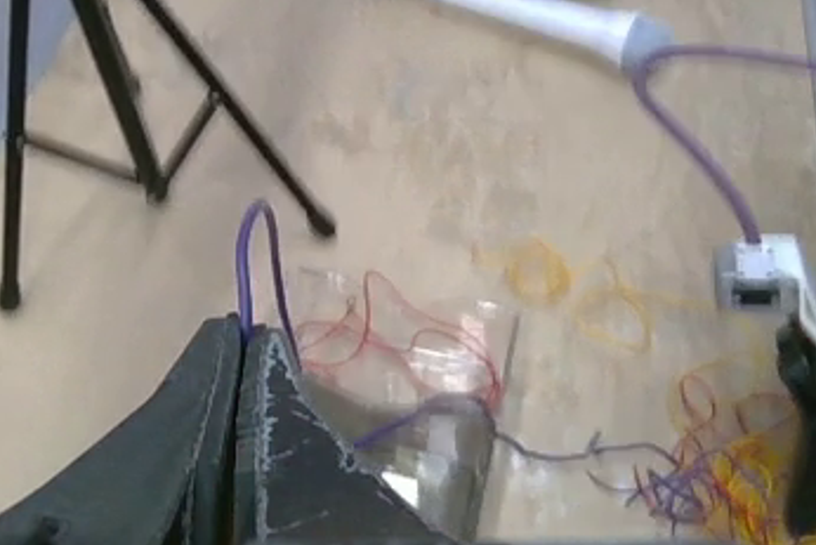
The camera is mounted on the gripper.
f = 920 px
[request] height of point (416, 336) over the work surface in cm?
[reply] ~0.0 cm
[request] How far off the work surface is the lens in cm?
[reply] ~58.7 cm
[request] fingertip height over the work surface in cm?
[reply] ~45.9 cm
